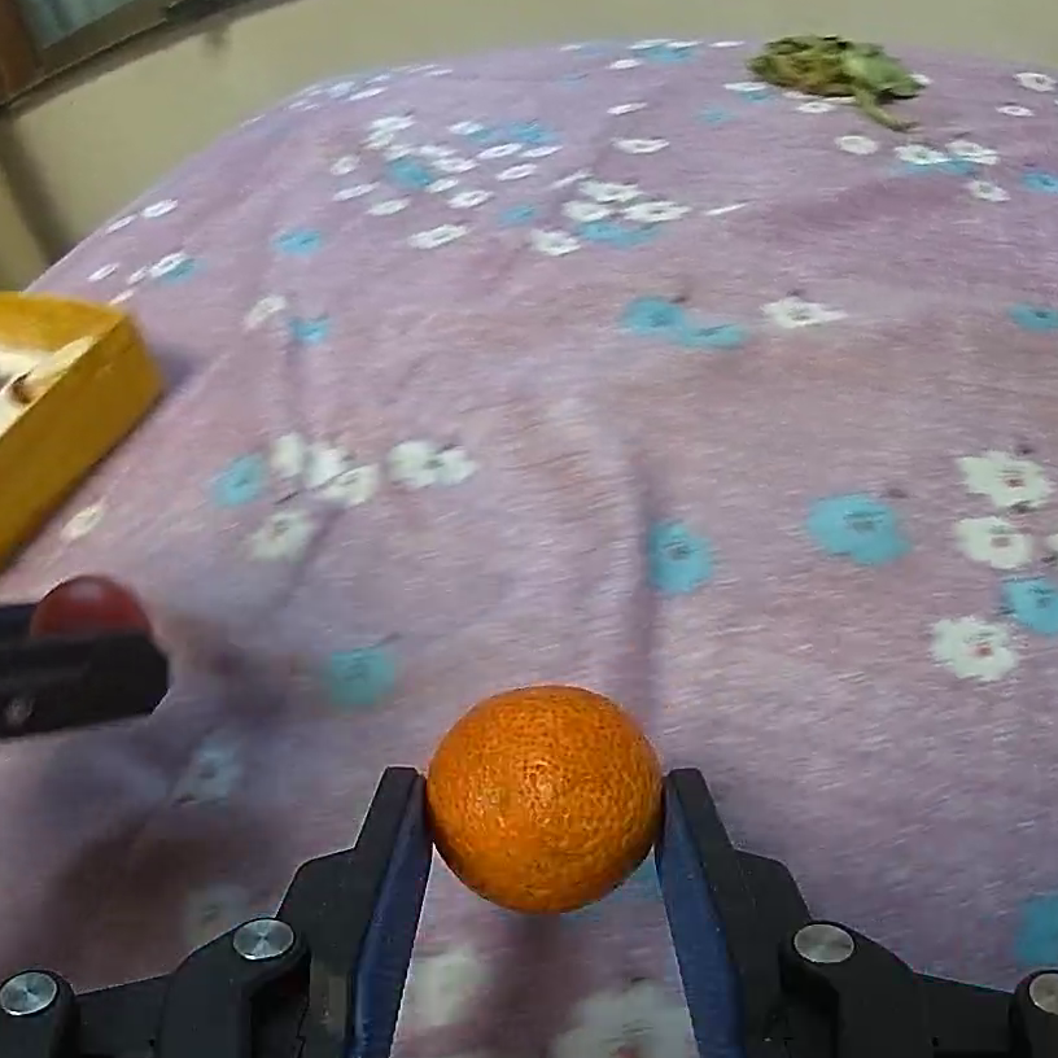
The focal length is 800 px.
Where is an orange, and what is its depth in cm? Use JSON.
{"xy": [542, 786], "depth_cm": 10.3}
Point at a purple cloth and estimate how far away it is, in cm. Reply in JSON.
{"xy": [945, 476], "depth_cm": 19.3}
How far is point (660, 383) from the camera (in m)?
0.235
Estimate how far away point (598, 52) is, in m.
0.515
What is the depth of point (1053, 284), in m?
0.240
